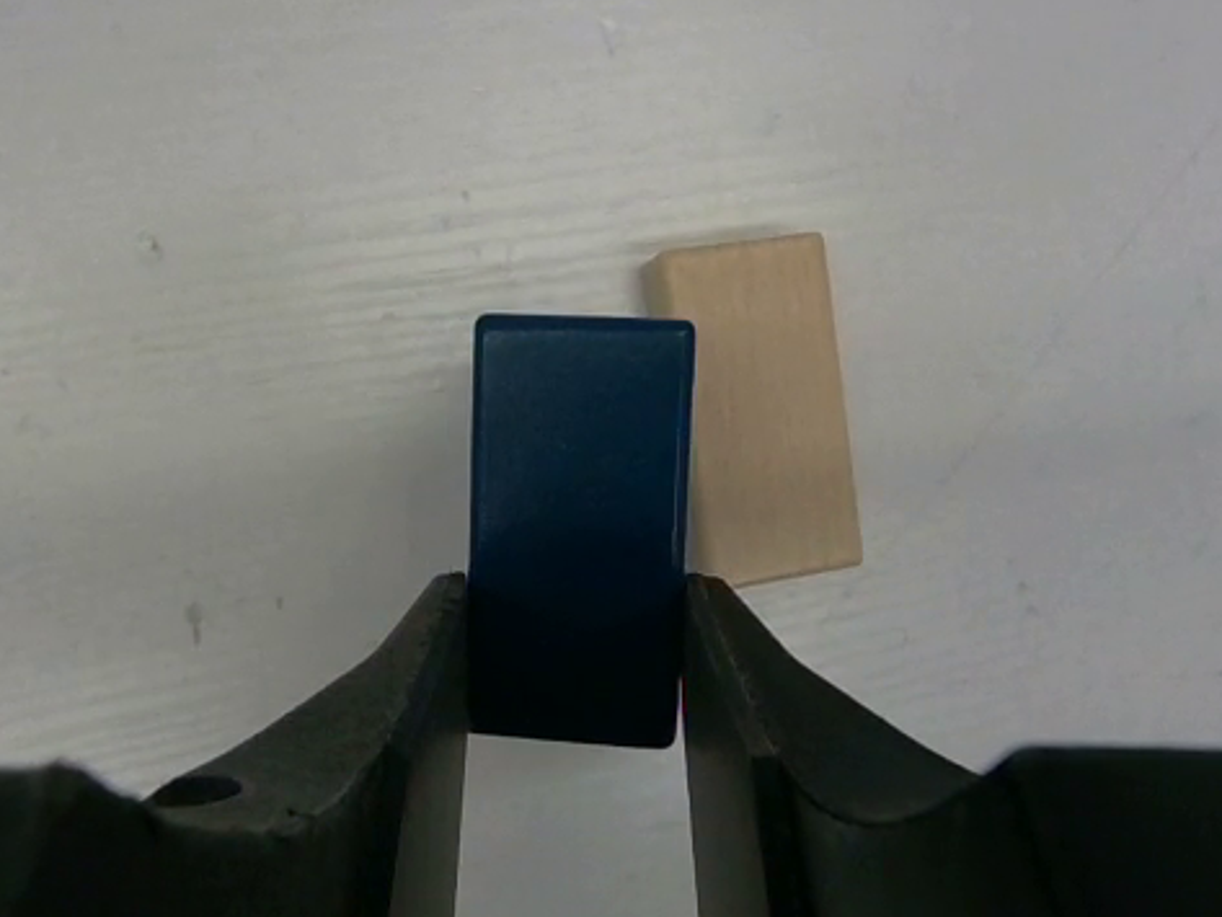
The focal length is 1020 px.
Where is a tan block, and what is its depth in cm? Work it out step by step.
Location: (760, 406)
Opposite edges: (728, 242), (776, 579)
Span in the image = sqrt((776 - 728)^2 + (579 - 242)^2) = 340 px
Physical span ≈ 5.8 cm
Depth = focal length * physical span / span in the image = 1020 * 5.8 / 340 = 17.4 cm
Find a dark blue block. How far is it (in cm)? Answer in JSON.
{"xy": [577, 510], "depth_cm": 14.2}
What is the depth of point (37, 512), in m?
0.170
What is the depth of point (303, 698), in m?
0.178
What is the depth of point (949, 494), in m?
0.192
